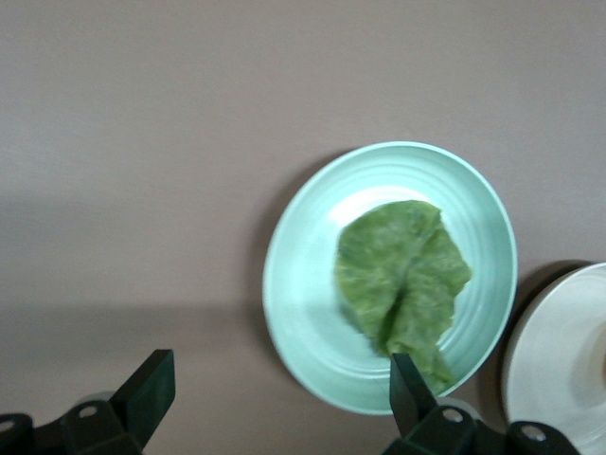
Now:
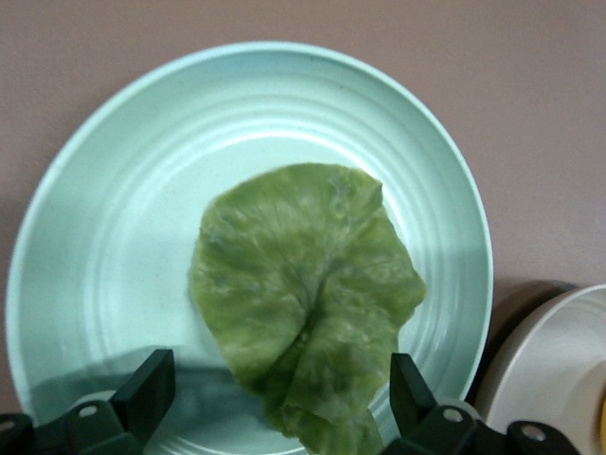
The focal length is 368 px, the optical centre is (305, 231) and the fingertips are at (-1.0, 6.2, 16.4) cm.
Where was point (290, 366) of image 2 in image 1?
[391, 320]
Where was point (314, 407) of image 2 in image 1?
[406, 342]
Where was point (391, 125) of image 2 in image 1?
[446, 172]
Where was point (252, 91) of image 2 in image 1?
[363, 167]
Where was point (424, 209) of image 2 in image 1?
[469, 221]
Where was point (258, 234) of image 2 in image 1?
[368, 247]
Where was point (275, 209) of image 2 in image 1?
[377, 233]
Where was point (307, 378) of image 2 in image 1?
[400, 327]
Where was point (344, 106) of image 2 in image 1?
[416, 165]
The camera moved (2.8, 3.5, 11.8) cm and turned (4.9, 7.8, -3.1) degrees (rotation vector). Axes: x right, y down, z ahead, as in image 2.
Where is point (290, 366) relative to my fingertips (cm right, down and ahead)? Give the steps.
In image 1: (391, 320)
Lens distortion: small
With the camera's turn undone = (391, 320) rotated by (-4.9, -7.8, 3.1) degrees = (335, 355)
Parallax in x = 335 − 290 = 45 px
Pixels from centre = 335 − 305 = 30 px
Depth = (focal length × move right − pixels from centre × move ahead) / parallax = (368 × 2.8 − 30 × 11.8) / 45 = (1030.4 − 354) / 45 = 676.4 / 45 = 15.0 cm
Right of the camera = (x − centre x) × depth / focal length = (290 − 305) × 15.0 / 368 = -0.6 cm
Down from the camera = (y − centre y) × depth / focal length = (366 − 231) × 15.0 / 368 = 5.5 cm
Offset = (right, down, depth) − fingertips = (-0.6, 5.5, 15.0) − (-1.0, 6.2, 16.4) = (0.4, -0.7, -1.4) cm
Is that point where the fingertips would close? yes
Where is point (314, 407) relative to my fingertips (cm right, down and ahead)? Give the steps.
In image 1: (406, 342)
Lens distortion: small
With the camera's turn undone = (406, 342) rotated by (-4.9, -7.8, 3.1) degrees = (349, 378)
Parallax in x = 349 − 314 = 35 px
Pixels from centre = 349 − 305 = 44 px
Depth = (focal length × move right − pixels from centre × move ahead) / parallax = (368 × 2.8 − 44 × 11.8) / 35 = (1030.4 − 519.2) / 35 = 511.2 / 35 = 14.6 cm
Right of the camera = (x − centre x) × depth / focal length = (314 − 305) × 14.6 / 368 = 0.4 cm
Down from the camera = (y − centre y) × depth / focal length = (407 − 231) × 14.6 / 368 = 7.0 cm
Offset = (right, down, depth) − fingertips = (0.4, 7.0, 14.6) − (-1.0, 6.2, 16.4) = (1.4, 0.8, -1.8) cm
Is that point where the fingertips would close? yes
